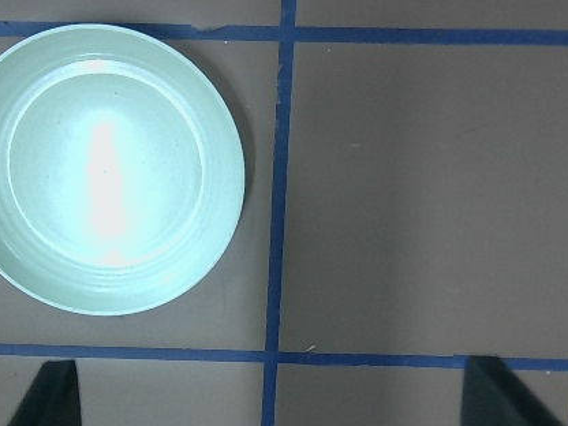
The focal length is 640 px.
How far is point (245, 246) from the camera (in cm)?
46.3
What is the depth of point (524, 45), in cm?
42.1
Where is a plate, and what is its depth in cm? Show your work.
Location: (98, 174)
Edge pixels: (97, 25), (97, 314)
Size in the image = 314 - 25 = 289 px
Actual size ≈ 19.8 cm
Distance from the camera = focal length * actual size / size in the image = 640 * 19.8 / 289 = 43.8 cm
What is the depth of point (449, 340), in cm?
48.0
